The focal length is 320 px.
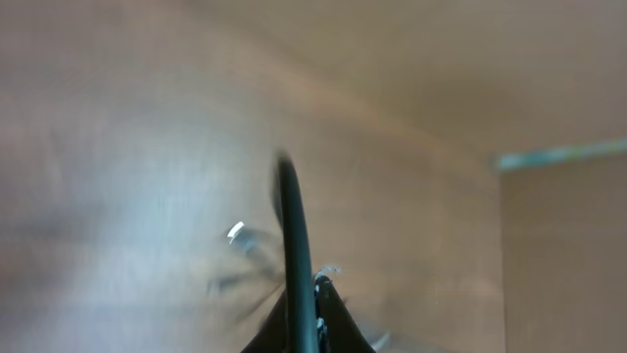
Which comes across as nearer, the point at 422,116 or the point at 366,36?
the point at 366,36

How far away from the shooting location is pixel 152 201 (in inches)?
16.90

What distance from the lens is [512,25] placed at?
47.7 cm

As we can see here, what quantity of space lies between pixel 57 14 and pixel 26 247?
286 millimetres

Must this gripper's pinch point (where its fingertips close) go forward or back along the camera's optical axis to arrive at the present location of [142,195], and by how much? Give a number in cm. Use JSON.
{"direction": "forward", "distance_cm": 32.8}

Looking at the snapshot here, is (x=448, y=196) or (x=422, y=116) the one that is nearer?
(x=422, y=116)

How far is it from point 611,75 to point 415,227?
18.09 inches

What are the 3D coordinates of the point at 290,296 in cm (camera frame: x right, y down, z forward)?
(-0.6, 2.9, 7.6)

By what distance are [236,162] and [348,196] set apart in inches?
9.48

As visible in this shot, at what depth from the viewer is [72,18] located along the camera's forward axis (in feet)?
1.324

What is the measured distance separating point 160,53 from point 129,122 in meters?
0.115

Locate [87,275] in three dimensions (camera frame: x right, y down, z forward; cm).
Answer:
(-27.1, 11.7, 37.7)

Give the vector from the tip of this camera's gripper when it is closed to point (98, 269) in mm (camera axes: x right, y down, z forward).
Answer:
(-262, 78, 289)

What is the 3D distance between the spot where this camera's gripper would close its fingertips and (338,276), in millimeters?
528

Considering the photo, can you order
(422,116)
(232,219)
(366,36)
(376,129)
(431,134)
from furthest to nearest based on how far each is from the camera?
(431,134)
(422,116)
(376,129)
(366,36)
(232,219)

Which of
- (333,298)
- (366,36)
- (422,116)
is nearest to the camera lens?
(333,298)

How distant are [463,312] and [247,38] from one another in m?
0.825

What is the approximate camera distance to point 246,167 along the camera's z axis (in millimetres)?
519

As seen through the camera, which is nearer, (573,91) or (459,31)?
(459,31)

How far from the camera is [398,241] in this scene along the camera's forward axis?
710mm

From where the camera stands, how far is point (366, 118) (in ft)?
2.318

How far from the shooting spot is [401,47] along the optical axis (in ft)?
1.810

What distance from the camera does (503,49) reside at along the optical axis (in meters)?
0.529

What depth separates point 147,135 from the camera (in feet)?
1.435

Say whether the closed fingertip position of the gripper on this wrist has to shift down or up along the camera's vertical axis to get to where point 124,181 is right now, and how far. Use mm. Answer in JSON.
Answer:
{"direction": "up", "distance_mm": 28}

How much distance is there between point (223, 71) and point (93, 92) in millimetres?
189

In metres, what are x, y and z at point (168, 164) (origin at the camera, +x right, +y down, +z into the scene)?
(-0.206, -0.018, 0.448)
